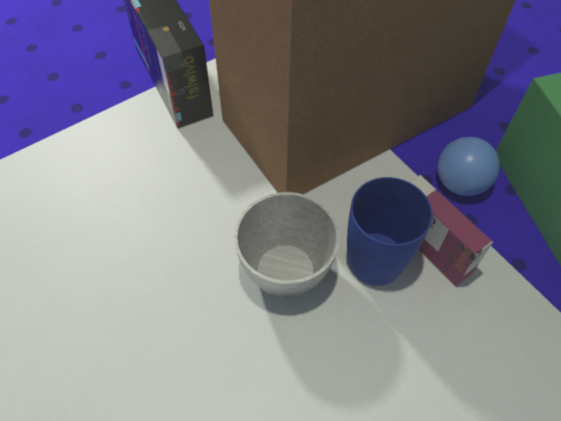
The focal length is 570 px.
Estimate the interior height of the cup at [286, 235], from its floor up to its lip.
4.6 cm.
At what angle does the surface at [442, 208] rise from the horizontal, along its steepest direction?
0°.
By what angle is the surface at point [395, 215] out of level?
85°.
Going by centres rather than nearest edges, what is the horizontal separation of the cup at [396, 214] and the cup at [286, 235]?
6.3 cm.
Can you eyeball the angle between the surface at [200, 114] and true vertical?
0°.
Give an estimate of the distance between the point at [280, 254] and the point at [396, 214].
8.3 cm.
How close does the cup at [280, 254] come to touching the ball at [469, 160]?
10.2 cm.
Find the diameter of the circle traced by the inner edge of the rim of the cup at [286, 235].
6.1 cm.
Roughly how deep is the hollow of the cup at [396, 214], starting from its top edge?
6.0 cm.
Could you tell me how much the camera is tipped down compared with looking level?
57°.
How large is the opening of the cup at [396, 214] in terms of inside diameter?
4.7 cm.
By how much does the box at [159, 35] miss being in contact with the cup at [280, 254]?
11.9 cm.
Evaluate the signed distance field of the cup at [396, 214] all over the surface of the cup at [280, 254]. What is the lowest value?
0.6 cm.
